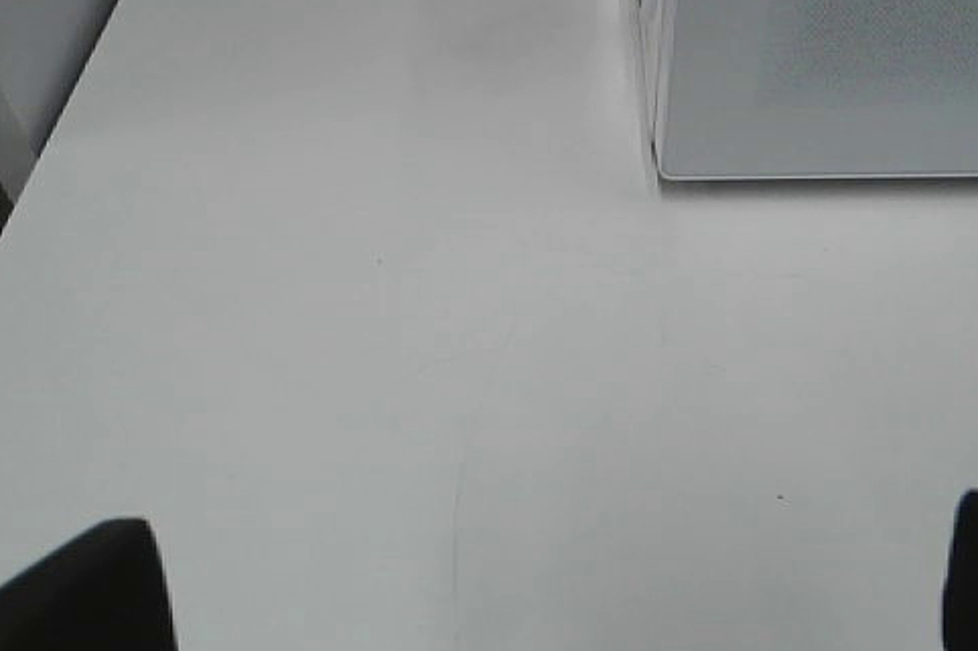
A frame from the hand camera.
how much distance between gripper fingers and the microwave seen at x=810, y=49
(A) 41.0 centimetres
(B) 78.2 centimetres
(A)

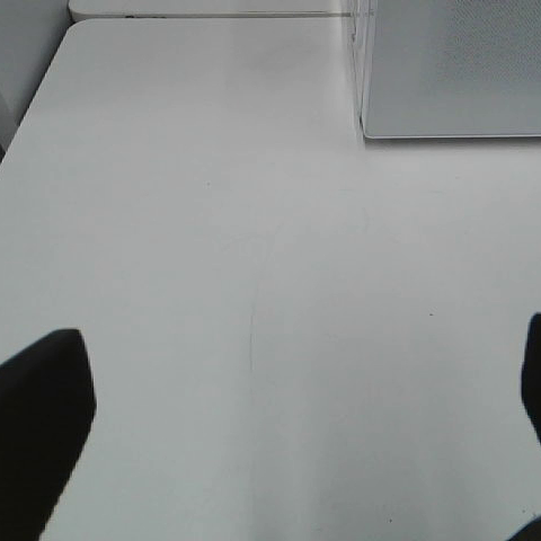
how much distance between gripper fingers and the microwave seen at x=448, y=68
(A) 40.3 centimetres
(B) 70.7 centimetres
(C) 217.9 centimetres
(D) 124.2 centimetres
(A)

